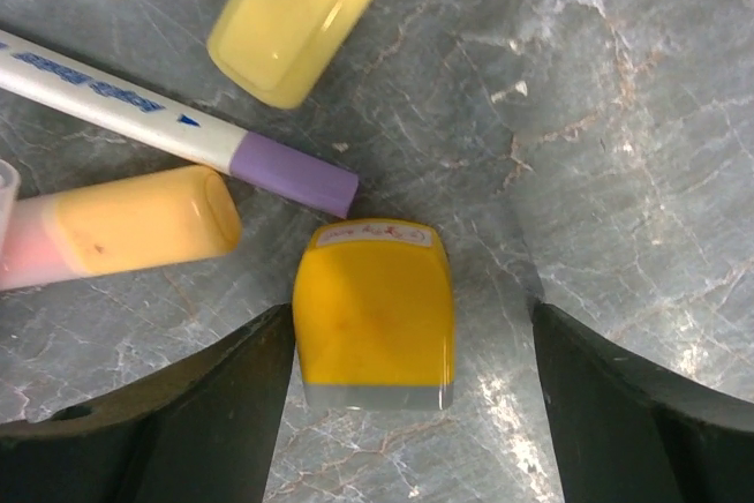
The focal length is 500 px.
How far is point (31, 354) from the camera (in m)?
0.165
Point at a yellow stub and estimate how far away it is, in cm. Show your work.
Location: (374, 293)
Endpoints: (373, 219), (373, 384)
Size in the image = 384 - 219 = 165 px
Physical size ≈ 4.1 cm
Distance = focal length · physical size / size in the image = 500 · 4.1 / 165 = 12.4 cm
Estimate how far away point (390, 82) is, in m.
0.121
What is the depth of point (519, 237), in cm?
13.9
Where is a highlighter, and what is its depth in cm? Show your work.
Location: (149, 220)
Endpoints: (106, 184), (120, 272)
Size in the image = √((120 - 106)² + (272 - 184)²) = 89 px
Physical size ≈ 2.3 cm
Distance = focal length · physical size / size in the image = 500 · 2.3 / 89 = 12.9 cm
